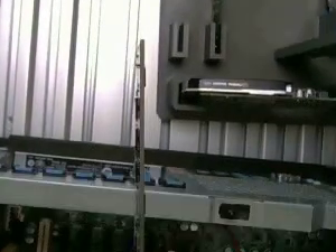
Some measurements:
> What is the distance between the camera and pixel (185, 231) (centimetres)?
~43.8 centimetres.
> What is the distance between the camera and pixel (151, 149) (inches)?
~17.2 inches.
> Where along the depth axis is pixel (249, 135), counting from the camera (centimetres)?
~46.7 centimetres.
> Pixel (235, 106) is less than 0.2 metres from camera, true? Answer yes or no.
No.
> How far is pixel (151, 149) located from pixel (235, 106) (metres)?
~0.090 metres.
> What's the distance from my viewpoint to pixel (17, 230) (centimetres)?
~39.3 centimetres.
